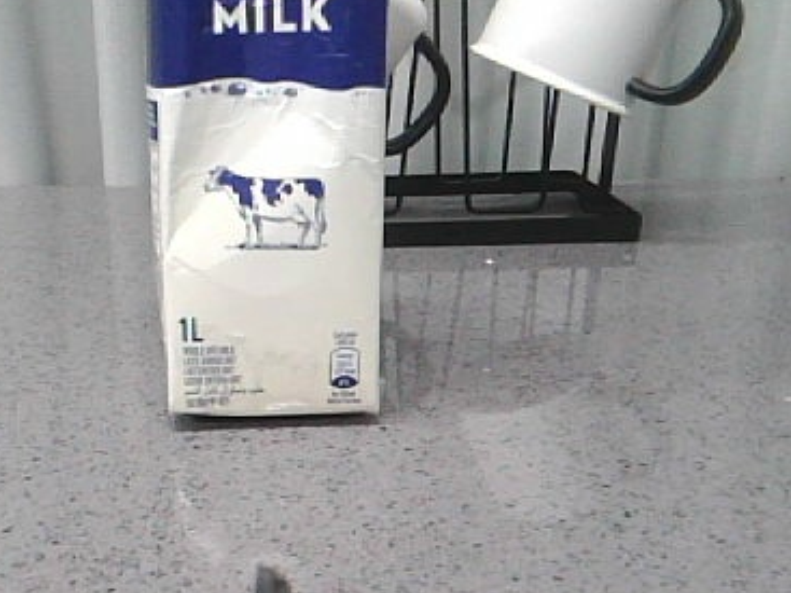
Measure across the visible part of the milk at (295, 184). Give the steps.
Actual span ≈ 7.3 cm
Endpoints: (152, 183), (383, 186)
Span in pixels = √((383 - 152)² + (186 - 183)²) = 231 px
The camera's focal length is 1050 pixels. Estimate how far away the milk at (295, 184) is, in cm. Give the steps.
Distance = focal length × actual span / span in pixels = 1050 × 7.3 / 231 = 33.2 cm
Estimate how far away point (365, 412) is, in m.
0.38
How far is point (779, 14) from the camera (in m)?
0.70
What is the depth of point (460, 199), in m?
0.69
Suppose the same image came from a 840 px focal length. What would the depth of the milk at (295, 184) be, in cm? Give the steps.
Distance = focal length × actual span / span in pixels = 840 × 7.3 / 231 = 26.5 cm
